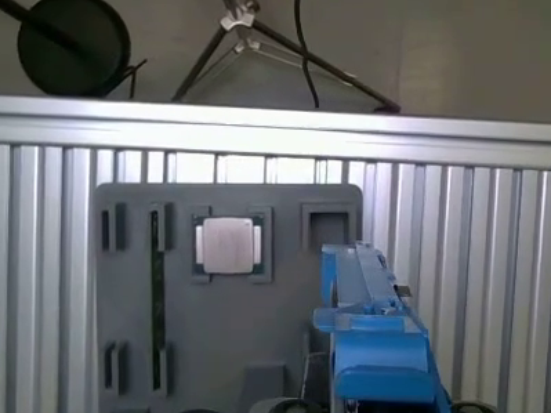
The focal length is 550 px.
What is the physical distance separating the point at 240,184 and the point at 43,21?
35.20 inches

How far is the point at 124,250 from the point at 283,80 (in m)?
0.860

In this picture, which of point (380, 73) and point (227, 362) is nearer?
point (227, 362)

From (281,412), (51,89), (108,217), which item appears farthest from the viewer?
(51,89)

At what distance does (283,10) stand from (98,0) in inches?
15.70

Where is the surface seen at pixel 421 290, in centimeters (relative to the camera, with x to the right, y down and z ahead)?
(11.9, 6.8, 43.6)

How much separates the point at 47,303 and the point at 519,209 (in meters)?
0.386

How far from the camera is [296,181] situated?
0.438 metres

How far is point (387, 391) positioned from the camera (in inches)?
4.27

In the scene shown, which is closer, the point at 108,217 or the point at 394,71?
the point at 108,217

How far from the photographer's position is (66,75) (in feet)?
3.872

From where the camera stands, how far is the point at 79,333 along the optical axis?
0.437m

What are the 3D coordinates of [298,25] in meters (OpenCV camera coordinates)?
(0.051, -0.388, 1.169)

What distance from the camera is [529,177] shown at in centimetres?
43.7

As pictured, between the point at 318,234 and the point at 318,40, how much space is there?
0.915 meters

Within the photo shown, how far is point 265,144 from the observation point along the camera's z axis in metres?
0.437

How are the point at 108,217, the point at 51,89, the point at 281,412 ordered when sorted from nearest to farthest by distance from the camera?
the point at 281,412 → the point at 108,217 → the point at 51,89

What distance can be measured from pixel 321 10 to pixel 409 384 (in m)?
1.234

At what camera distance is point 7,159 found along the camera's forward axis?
440 mm

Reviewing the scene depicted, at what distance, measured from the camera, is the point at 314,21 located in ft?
4.070

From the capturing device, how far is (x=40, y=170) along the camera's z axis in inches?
17.32

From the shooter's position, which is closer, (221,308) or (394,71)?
(221,308)

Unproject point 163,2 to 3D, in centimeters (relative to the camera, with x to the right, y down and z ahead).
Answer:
(-24.8, -45.6, 123.7)
